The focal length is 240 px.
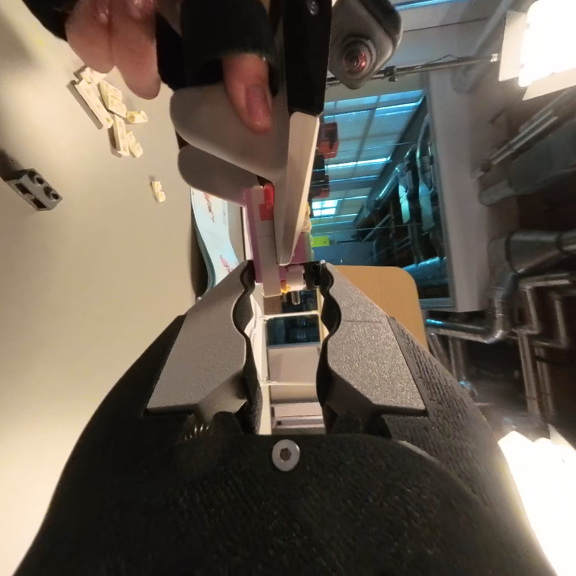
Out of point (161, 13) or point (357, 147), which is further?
point (357, 147)

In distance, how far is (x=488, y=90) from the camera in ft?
8.97

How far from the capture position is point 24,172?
0.360ft

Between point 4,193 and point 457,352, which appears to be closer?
point 4,193

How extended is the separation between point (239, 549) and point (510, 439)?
0.82 m

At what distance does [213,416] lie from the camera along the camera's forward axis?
0.07 m

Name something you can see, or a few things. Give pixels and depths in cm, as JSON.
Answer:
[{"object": "dark grey brick", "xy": [32, 190], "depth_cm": 11.1}]

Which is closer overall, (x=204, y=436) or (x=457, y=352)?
(x=204, y=436)

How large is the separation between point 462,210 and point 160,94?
10.932ft

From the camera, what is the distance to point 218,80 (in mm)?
97

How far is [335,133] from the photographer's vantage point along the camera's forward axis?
3786 mm

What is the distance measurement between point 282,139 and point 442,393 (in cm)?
11.2

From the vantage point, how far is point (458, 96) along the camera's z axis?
2802 millimetres

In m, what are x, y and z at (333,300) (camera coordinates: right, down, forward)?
(0.019, 0.005, 0.102)

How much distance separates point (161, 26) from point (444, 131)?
3718mm

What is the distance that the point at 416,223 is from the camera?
13.872 feet

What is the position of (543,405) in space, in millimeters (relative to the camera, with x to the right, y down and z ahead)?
(2483, 1145, 2349)

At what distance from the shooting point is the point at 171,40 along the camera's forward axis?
3.71 inches
